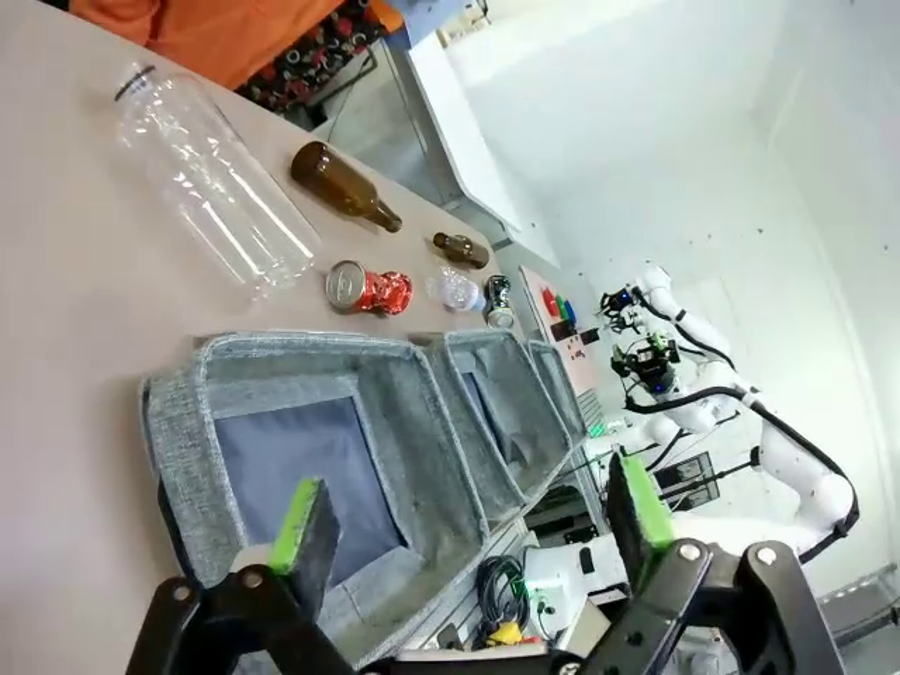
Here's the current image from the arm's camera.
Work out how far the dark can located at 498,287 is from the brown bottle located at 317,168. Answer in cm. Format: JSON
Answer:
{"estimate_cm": 57.9}
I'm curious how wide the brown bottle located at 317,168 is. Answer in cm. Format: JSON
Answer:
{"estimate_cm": 5.3}
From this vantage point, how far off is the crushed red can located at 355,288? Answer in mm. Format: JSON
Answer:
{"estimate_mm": 530}
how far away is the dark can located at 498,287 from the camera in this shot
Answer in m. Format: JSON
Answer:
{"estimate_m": 1.060}
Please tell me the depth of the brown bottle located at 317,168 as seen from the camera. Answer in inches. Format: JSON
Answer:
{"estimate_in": 21.5}
